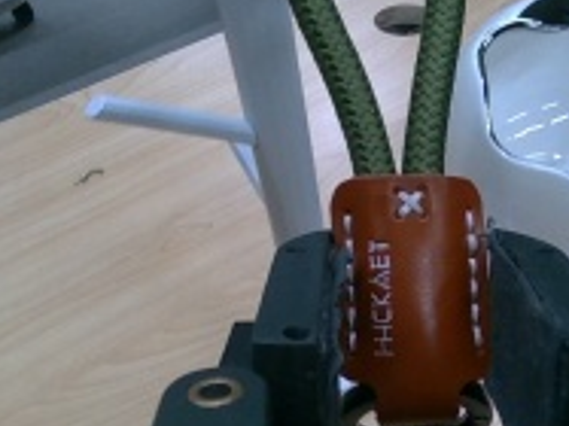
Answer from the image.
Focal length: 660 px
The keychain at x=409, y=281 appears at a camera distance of 4 inches.
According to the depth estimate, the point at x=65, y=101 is 20 inches from the camera.
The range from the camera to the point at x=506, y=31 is 12 inches.
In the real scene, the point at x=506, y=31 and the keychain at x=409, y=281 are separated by 9 inches, point to point.
